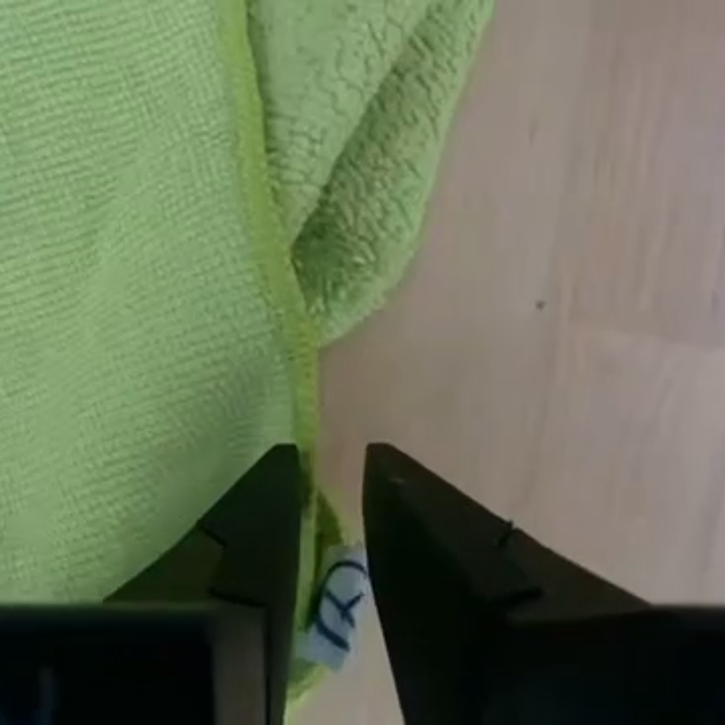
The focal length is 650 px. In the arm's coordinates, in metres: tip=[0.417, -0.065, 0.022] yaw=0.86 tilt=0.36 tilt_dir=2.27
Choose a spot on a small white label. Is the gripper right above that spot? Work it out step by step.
Small white label: at (339, 597)
Where the gripper would land: (311, 462)
Gap right in the image ≈ 0.004 m
Gap up in the image ≈ -0.024 m
Image right, in the arm's axes = (cos(yaw), sin(yaw)) = (cos(0.86), sin(0.86)) = (0.652, 0.758)
Image up, in the arm's axes = (-sin(yaw), cos(yaw)) = (-0.758, 0.652)
Move = gap right · image right + gap up · image up = 0.004 · (0.652, 0.758) + (-0.024) · (-0.758, 0.652) = (0.021, -0.013) m
Target = tip + move = (0.417, -0.065) + (0.021, -0.013) = (0.438, -0.078) m
Length of the move = √(0.021² + (-0.013)²) = 0.025 m
Lined up (within 0.02 m)? 0.025 ≥ 0.02, so no
